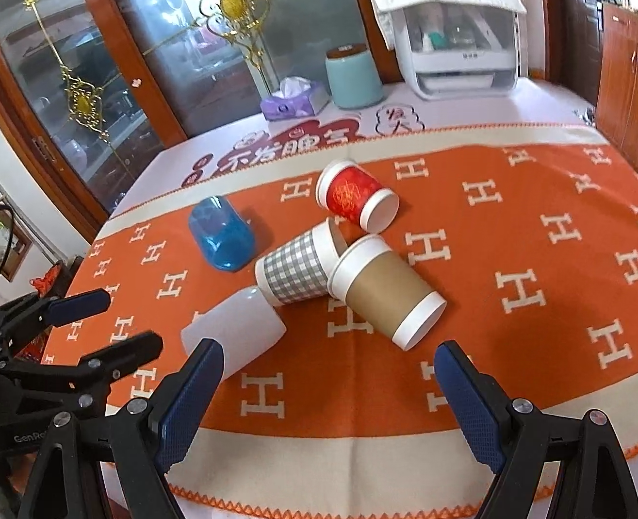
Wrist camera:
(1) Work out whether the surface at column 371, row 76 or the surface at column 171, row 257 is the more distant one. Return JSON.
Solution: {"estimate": "surface at column 371, row 76"}
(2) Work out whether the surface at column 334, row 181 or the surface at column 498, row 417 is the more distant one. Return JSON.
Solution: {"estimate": "surface at column 334, row 181"}
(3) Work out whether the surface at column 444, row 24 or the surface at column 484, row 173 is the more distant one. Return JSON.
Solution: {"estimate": "surface at column 444, row 24"}
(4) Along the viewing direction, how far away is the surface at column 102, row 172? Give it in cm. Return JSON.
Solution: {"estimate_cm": 130.0}
